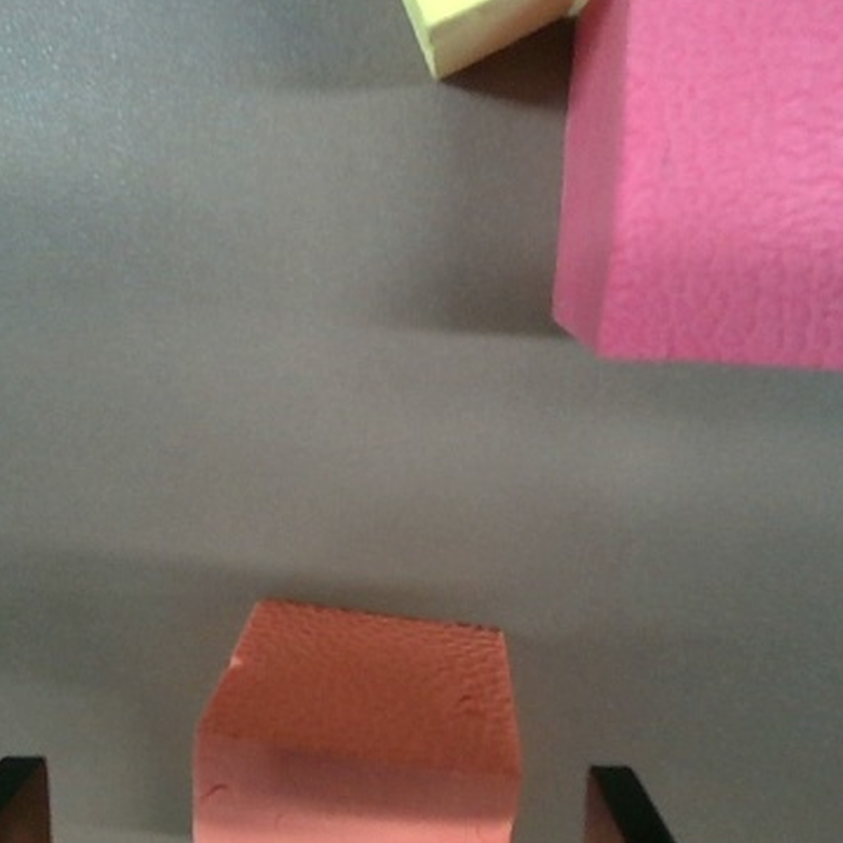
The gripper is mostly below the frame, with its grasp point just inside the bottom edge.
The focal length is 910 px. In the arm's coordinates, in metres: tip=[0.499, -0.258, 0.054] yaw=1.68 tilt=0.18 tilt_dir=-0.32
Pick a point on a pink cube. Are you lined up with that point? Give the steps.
Pink cube: pixel (355, 785)
Spot straight below the gripper: (320, 806)
Offset right in the picture: about 0.007 m
Offset up in the picture: about 0.004 m
Picture right, in the arm's axes = (cos(yaw), sin(yaw)) = (cos(1.68), sin(1.68)) = (-0.109, 0.994)
Picture up, in the arm's axes = (-sin(yaw), cos(yaw)) = (-0.994, -0.109)
Move = offset right * picture right + offset up * picture up = 0.007 * (-0.109, 0.994) + 0.004 * (-0.994, -0.109) = (-0.005, 0.007) m
Target = tip + move = (0.499, -0.258) + (-0.005, 0.007) = (0.494, -0.251) m
Length of the move = sqrt((-0.005)^2 + 0.007^2) = 0.009 m
Lined up (within 0.02 m)? 0.009 < 0.02, so yes
